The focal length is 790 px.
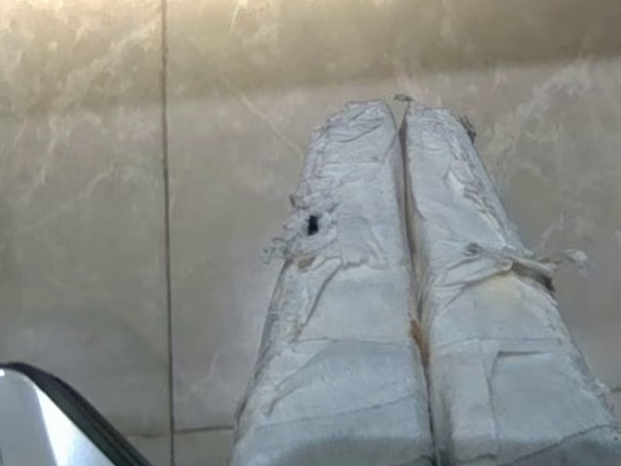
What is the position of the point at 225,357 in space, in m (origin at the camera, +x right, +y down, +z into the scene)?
(-0.078, 0.112, 0.716)

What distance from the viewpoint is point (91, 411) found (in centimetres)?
52.6

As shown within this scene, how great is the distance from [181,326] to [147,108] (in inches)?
8.88

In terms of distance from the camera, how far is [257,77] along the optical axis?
31.11 inches

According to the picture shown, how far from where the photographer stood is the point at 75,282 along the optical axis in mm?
743

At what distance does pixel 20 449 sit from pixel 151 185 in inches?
13.23

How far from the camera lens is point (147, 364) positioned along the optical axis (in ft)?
2.359

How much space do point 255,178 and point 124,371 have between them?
0.217 m

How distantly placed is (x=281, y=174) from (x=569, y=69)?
12.43 inches

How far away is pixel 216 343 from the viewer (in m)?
0.720

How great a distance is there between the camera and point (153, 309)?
73.2 cm

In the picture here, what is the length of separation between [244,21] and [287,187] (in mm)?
190

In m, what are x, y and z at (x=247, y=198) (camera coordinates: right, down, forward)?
(-0.062, -0.033, 0.755)

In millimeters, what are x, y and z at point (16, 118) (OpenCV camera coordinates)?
(-302, -117, 794)

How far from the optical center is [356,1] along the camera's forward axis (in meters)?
0.808

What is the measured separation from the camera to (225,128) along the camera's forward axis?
776 millimetres

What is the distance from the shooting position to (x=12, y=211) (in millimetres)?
767

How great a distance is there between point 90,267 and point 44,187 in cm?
9.7
